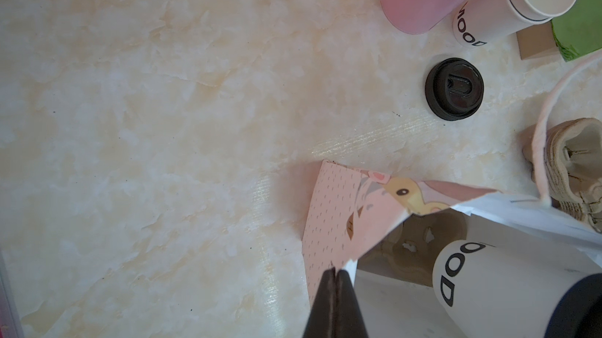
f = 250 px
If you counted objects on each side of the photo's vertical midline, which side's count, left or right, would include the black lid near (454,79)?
Right.
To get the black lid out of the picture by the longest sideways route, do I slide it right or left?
Left.
